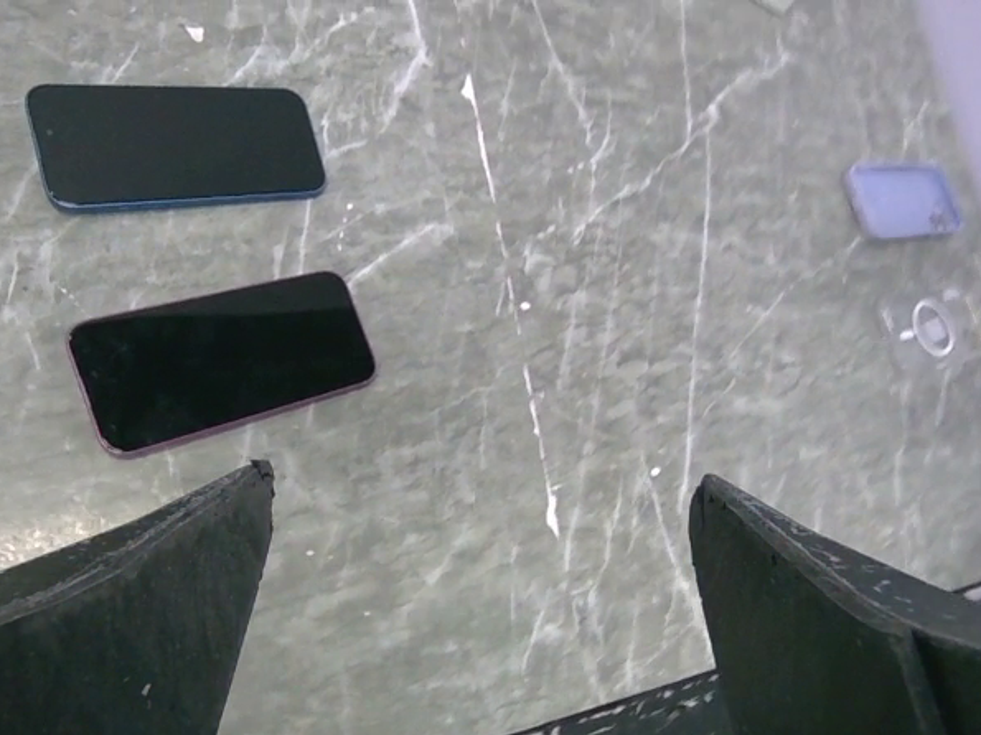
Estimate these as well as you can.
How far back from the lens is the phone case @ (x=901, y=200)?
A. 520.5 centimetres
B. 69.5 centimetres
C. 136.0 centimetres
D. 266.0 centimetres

B

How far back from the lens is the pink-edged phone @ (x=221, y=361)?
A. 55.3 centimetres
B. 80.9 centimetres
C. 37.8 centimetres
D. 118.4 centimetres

C

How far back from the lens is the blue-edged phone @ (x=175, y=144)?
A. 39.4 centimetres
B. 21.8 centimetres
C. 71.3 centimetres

A

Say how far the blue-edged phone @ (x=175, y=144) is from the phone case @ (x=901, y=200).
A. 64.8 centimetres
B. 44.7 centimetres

A

